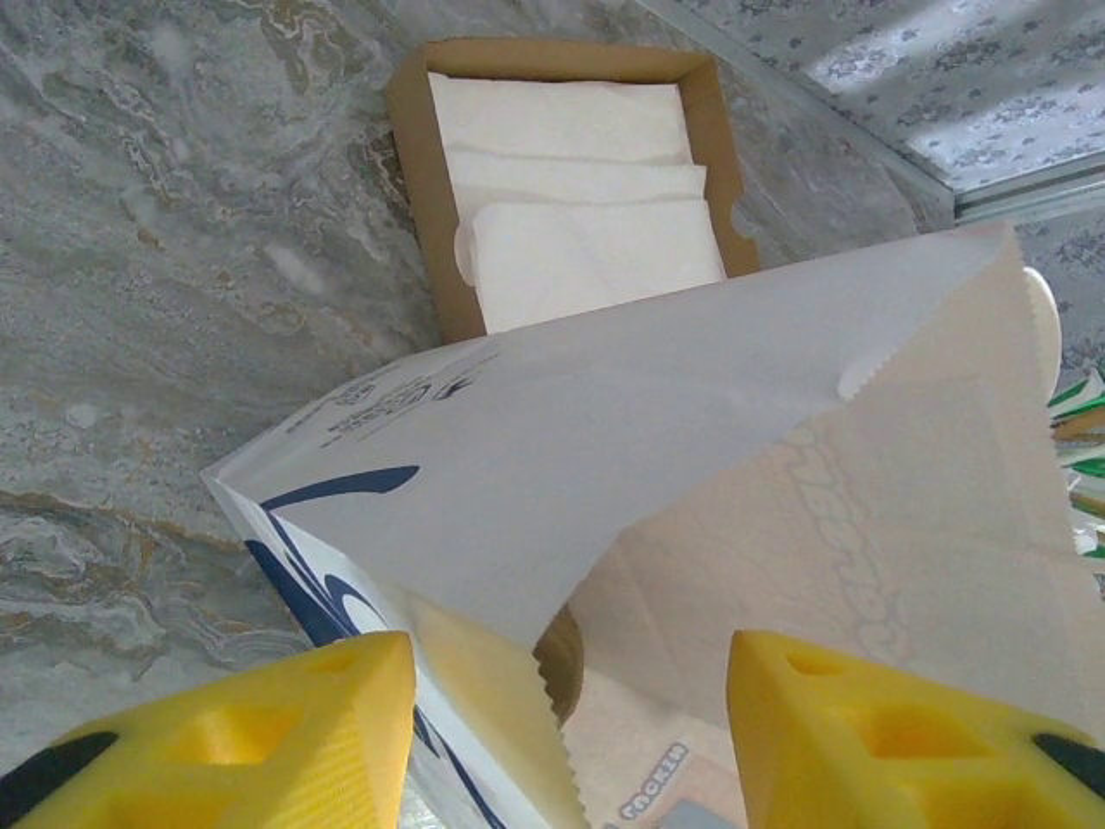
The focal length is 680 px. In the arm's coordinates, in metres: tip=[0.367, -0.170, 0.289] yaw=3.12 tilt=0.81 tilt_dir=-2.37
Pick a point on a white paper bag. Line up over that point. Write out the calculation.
White paper bag: at (715, 436)
Going straight down, the gripper lands at: (223, 540)
Offset right in the picture ≈ 0.012 m
Offset up in the picture ≈ 0.031 m
Picture right, in the arm's axes = (cos(yaw), sin(yaw)) = (cos(3.12), sin(3.12)) = (-1.000, 0.022)
Picture up, in the arm's axes = (-sin(yaw), cos(yaw)) = (-0.022, -1.000)
Move = offset right × picture right + offset up × picture up = 0.012 × (-1.000, 0.022) + 0.031 × (-0.022, -1.000) = (-0.013, -0.031) m
Goal = tip + move = (0.367, -0.170) + (-0.013, -0.031) = (0.354, -0.201) m
Distance to move = √((-0.013)² + (-0.031)²) = 0.034 m
Lined up before the move (within 0.02 m)? 0.034 ≥ 0.02, so no
